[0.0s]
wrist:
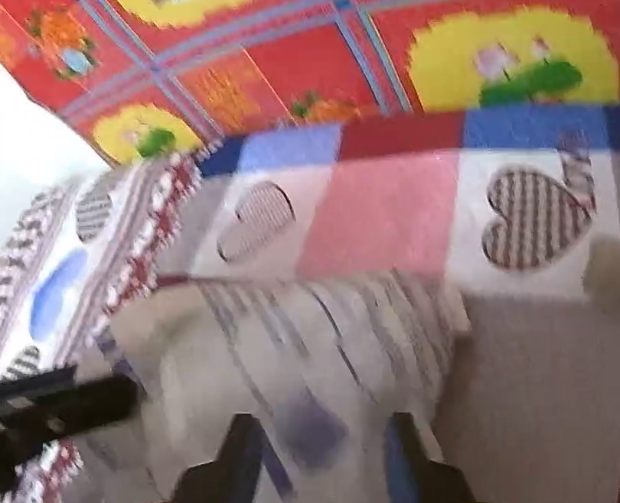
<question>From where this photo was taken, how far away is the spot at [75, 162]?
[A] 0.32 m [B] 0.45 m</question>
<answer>B</answer>
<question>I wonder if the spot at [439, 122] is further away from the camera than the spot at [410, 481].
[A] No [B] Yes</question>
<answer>B</answer>
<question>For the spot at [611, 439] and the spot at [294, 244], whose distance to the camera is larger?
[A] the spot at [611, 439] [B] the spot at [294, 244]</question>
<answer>B</answer>
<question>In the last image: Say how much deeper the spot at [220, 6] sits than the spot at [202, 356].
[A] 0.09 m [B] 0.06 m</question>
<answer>A</answer>
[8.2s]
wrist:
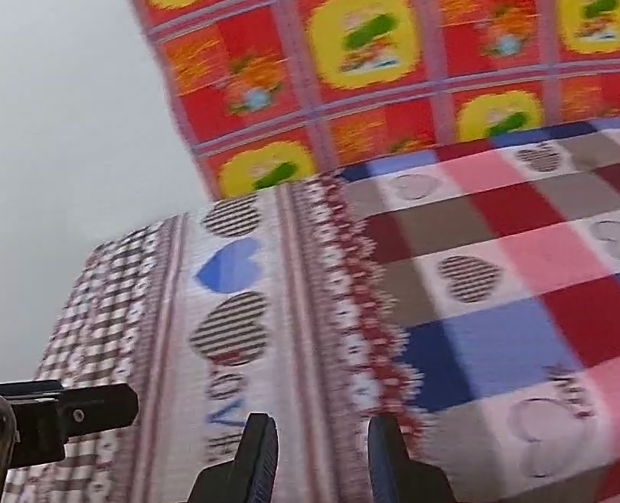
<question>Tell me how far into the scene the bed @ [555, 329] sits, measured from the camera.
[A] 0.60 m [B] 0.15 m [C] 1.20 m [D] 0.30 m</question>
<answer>D</answer>
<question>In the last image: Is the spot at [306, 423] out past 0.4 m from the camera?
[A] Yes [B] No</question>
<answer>B</answer>
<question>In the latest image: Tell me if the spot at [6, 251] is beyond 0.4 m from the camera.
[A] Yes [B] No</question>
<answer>A</answer>
